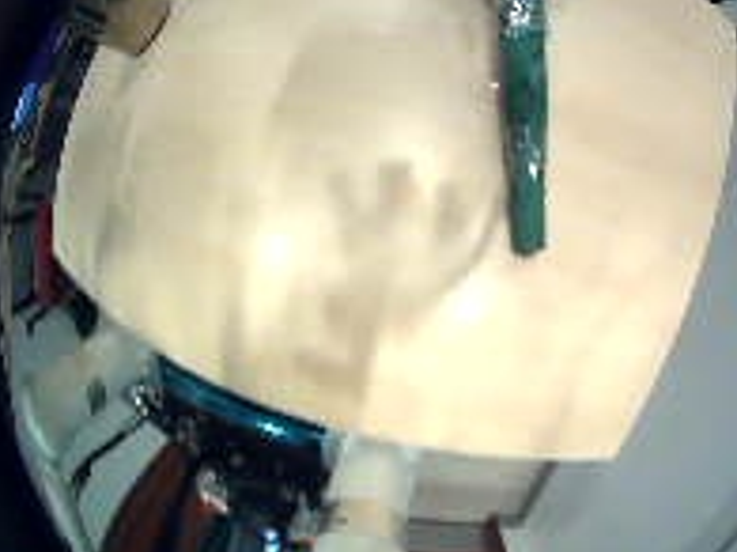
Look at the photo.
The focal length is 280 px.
Input: Looking at this photo, is the bouquet located at x=523, y=62 farther from the camera than the spot at x=432, y=285?
Options: Yes | No
Output: No
Input: Camera-wise, the spot at x=549, y=519 or the spot at x=474, y=432, which is closer?
Options: the spot at x=549, y=519 | the spot at x=474, y=432
Output: the spot at x=474, y=432
Input: Say the depth of the spot at x=614, y=455.
Options: 121 millimetres | 266 millimetres
Output: 266 millimetres
